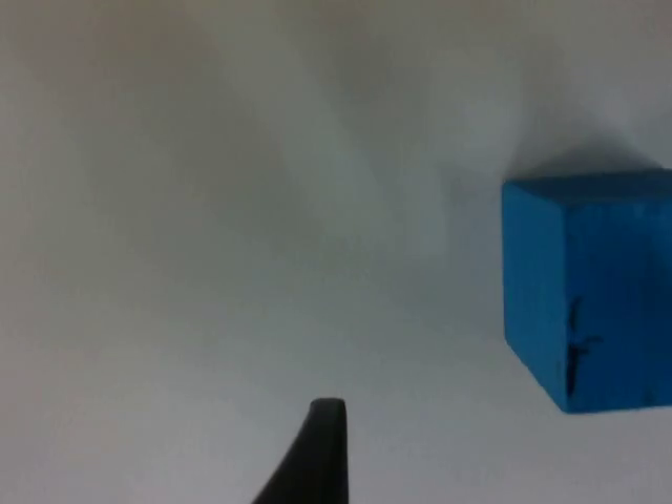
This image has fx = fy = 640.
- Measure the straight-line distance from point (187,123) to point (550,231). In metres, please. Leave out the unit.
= 0.104
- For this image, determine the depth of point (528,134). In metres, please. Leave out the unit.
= 0.185
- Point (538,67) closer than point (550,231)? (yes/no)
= no
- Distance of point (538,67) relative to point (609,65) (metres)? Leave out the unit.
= 0.020
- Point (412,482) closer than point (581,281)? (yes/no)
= no
